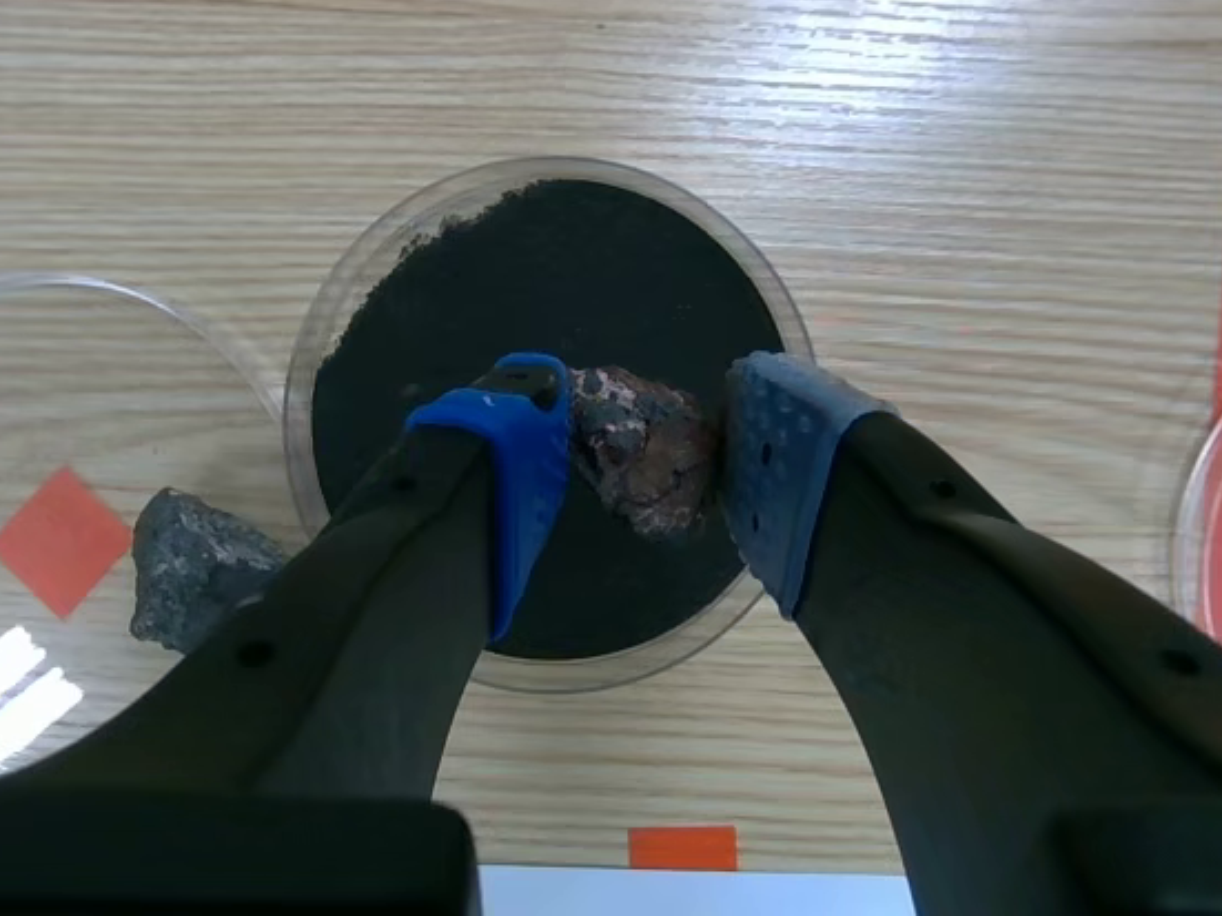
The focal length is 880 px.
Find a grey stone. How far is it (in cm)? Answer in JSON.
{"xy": [194, 566], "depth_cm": 14.3}
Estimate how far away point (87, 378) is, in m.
0.162
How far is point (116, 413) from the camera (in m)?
0.162
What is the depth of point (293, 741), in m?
0.068
